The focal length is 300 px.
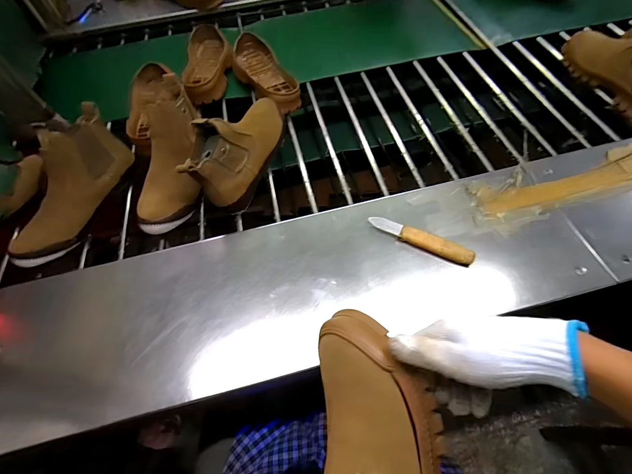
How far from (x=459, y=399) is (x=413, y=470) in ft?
0.27

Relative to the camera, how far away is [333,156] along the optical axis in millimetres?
635

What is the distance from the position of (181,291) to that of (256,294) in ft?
0.38

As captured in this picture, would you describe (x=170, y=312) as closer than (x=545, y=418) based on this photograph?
Yes

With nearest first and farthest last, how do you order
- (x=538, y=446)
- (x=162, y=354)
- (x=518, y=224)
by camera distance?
1. (x=162, y=354)
2. (x=518, y=224)
3. (x=538, y=446)

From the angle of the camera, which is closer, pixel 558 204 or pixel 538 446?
pixel 558 204

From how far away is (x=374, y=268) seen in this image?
0.46 metres

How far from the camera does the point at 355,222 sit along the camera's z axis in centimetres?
50.6

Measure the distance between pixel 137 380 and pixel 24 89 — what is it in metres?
0.65

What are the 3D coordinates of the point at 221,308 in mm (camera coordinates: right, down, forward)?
(-139, 105, 444)

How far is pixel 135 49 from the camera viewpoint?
0.91 meters

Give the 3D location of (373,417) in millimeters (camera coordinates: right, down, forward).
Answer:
(54, 171, 287)

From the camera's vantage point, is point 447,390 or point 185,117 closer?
point 447,390

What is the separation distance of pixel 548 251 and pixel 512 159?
232 millimetres

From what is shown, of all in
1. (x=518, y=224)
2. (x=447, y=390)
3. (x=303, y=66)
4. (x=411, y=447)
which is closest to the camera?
(x=411, y=447)

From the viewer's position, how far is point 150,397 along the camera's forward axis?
38.5cm

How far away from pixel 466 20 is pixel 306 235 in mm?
828

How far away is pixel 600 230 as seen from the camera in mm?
475

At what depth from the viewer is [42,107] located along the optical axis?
2.127 feet

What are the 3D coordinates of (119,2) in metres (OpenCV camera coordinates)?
(-0.637, -0.760, 0.982)

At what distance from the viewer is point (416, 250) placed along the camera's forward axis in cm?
47.4

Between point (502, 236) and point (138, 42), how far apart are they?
1.11 m

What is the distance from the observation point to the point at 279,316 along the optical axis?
432 millimetres
